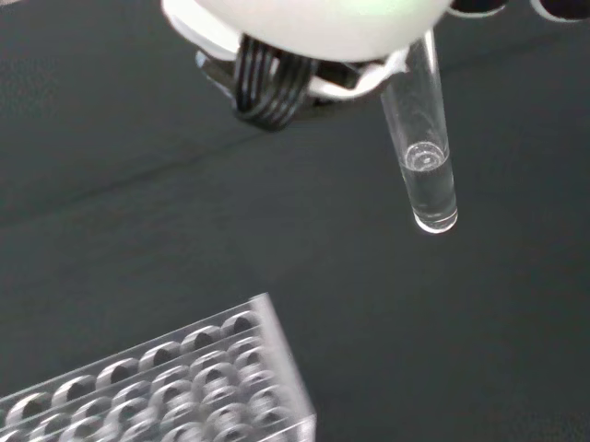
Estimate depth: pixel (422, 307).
It's about 42 cm away.

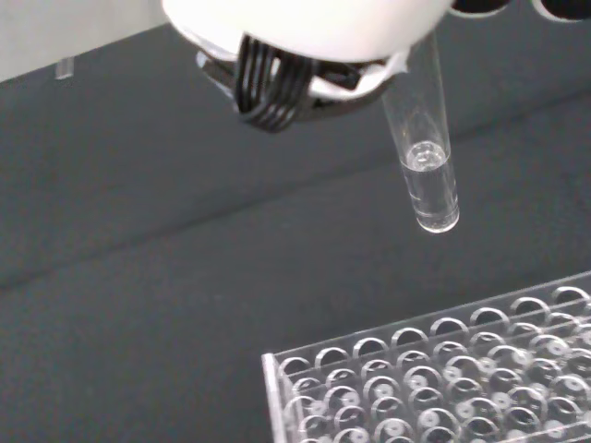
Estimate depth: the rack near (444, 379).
It's about 39 cm away.

